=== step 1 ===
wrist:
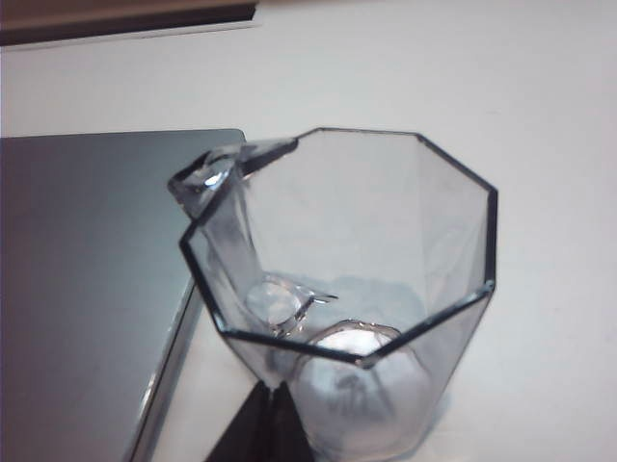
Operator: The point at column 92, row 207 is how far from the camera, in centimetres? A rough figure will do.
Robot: About 25 centimetres from the camera.
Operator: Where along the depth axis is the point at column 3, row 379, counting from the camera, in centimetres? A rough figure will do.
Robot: 18 centimetres or so.
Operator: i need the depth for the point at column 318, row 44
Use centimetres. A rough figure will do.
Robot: Approximately 41 centimetres.
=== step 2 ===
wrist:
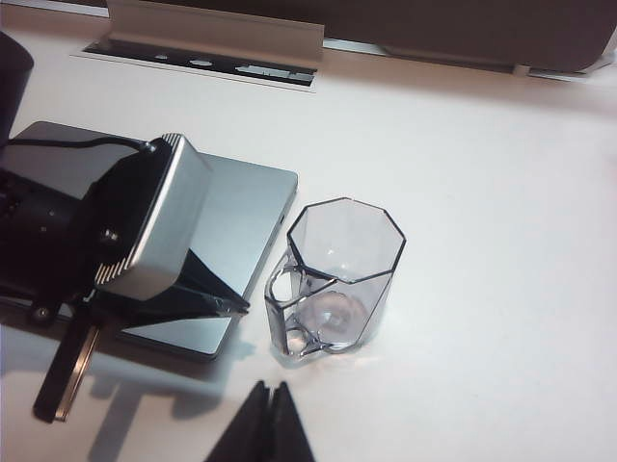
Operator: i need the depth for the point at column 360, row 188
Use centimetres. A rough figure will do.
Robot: Around 49 centimetres.
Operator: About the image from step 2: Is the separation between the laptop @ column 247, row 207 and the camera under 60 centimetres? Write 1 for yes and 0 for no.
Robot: 1
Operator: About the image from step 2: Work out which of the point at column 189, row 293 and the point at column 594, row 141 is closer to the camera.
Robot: the point at column 189, row 293
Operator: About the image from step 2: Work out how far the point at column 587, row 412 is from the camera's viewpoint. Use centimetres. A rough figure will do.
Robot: Approximately 32 centimetres.
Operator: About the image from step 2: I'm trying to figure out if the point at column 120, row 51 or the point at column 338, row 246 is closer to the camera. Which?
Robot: The point at column 338, row 246 sits closer.
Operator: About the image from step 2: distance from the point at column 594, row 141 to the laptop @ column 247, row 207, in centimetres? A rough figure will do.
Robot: Straight line: 48 centimetres.
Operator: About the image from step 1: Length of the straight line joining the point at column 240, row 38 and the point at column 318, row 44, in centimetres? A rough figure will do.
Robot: Best guess: 9 centimetres.
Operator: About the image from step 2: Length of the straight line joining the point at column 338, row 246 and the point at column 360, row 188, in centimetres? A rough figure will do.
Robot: That's roughly 16 centimetres.
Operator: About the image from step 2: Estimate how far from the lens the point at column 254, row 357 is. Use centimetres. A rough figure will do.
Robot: That's 34 centimetres.
